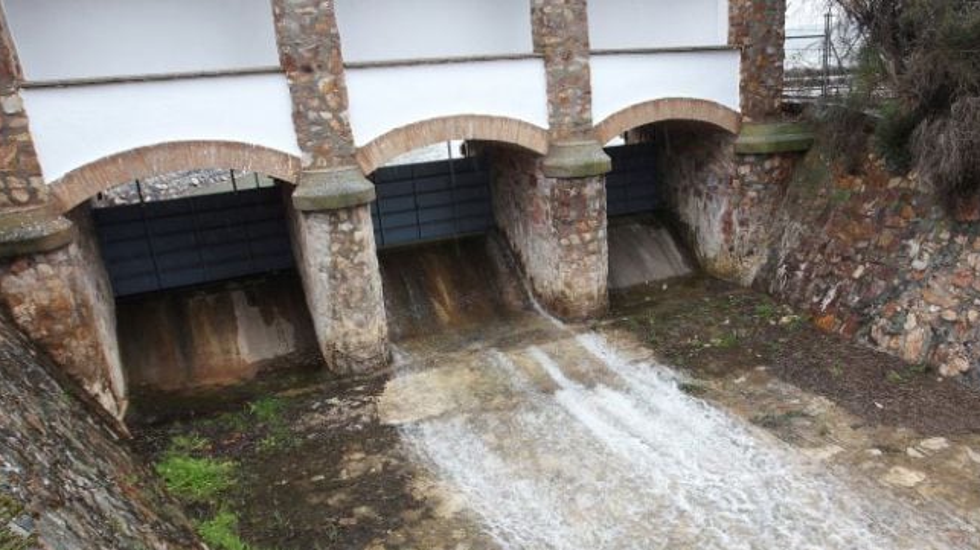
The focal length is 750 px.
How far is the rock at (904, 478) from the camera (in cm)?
611.3
